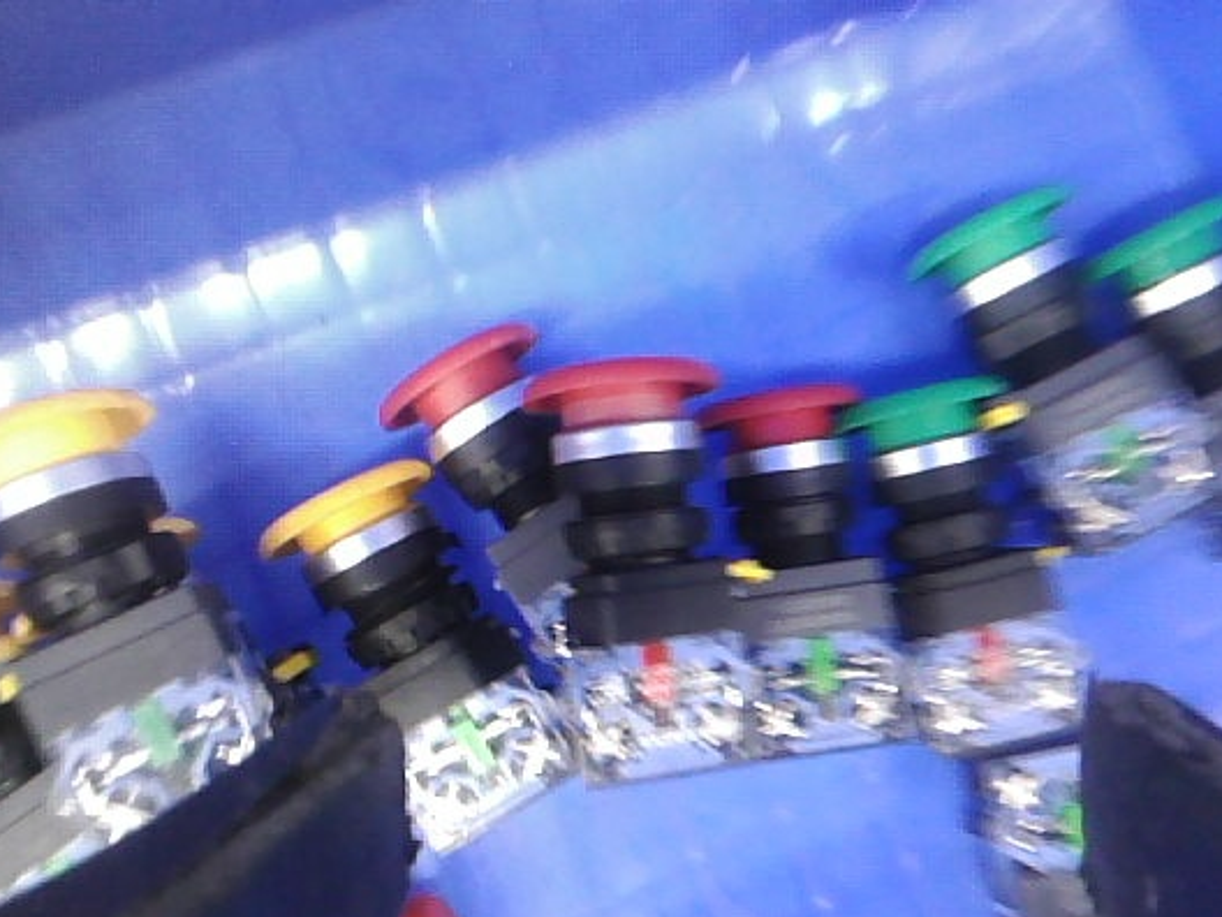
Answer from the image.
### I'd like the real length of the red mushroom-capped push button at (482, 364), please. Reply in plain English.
Estimated 3.7 centimetres.

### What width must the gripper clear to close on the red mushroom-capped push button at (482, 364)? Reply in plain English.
Around 1.1 centimetres, I'd say.

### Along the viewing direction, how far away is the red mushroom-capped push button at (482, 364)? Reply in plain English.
Roughly 23.4 centimetres.

